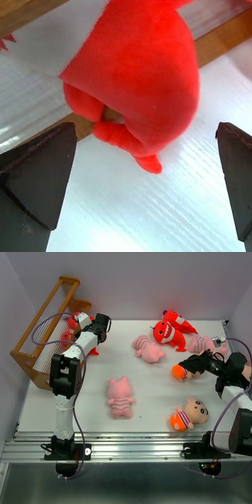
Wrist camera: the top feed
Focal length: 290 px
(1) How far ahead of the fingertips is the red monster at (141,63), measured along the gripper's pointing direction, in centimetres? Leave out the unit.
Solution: 2.5
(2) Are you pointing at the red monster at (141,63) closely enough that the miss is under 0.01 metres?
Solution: no
